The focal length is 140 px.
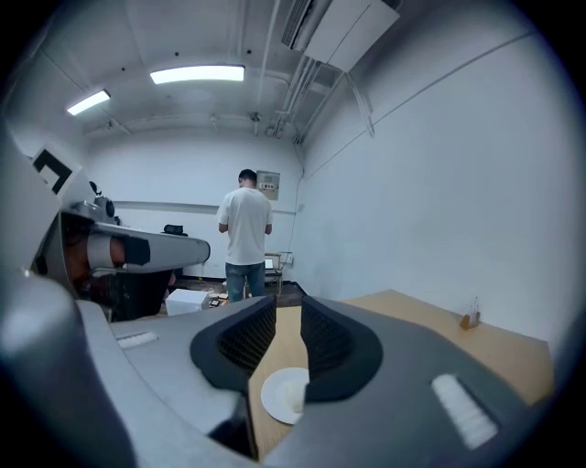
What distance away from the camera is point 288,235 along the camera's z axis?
241.0cm

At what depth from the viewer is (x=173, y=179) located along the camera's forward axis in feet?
6.063

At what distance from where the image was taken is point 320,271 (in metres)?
1.656

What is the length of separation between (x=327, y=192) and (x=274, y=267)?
133.5 cm

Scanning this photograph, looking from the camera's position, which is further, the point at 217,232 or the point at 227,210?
the point at 217,232

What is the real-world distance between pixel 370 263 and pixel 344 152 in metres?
1.134

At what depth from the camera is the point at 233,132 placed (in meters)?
2.063

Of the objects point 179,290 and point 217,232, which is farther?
point 217,232

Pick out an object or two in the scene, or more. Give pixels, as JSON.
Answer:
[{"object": "plate", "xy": [281, 394]}]

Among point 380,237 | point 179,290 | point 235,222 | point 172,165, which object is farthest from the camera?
point 172,165

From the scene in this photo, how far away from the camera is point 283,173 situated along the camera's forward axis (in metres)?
2.342

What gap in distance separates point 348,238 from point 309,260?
0.831 metres

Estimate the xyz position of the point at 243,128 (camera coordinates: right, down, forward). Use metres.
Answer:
(-0.870, -1.849, 2.072)

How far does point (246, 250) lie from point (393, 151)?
4.383ft

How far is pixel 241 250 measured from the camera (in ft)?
3.460

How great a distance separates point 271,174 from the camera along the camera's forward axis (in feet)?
7.525

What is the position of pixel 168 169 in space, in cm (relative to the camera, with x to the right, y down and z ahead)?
(-211.6, -107.1, 180.5)

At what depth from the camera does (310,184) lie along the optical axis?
2.057m
